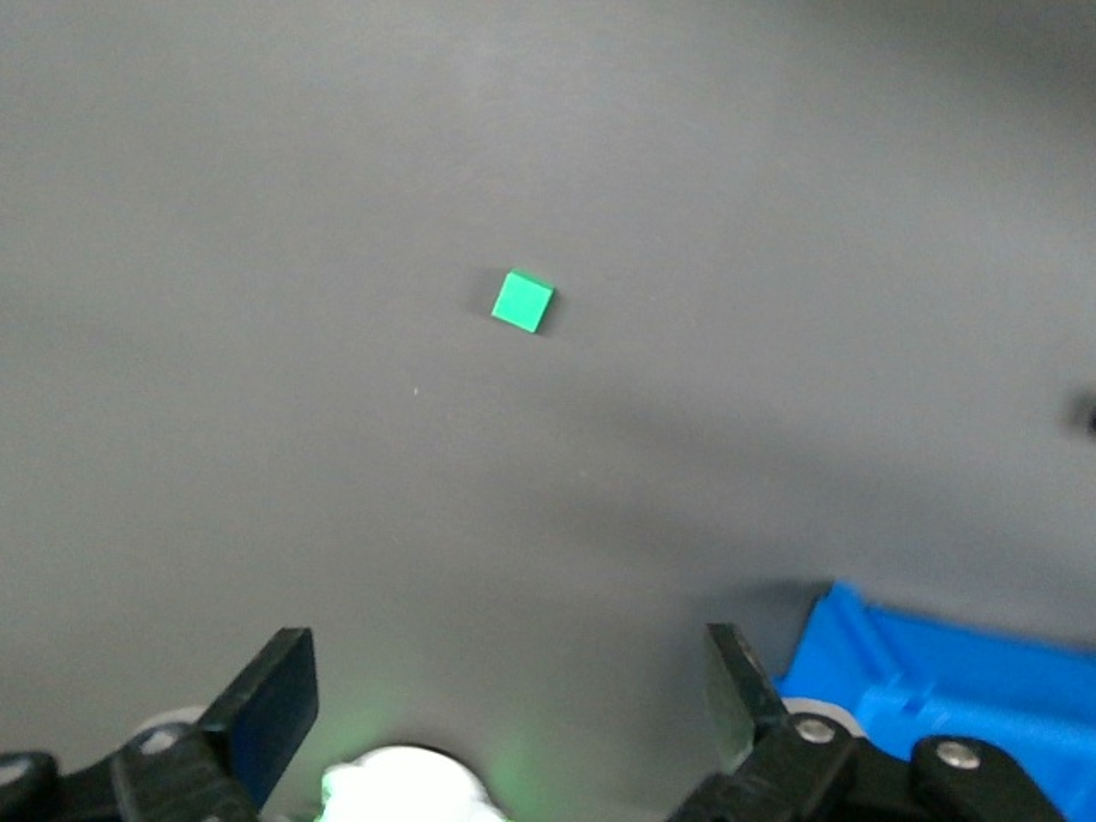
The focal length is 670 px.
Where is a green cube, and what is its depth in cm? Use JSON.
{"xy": [523, 298], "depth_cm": 50.2}
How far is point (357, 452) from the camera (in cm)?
58.6
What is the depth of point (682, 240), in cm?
51.0
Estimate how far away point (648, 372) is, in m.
0.55
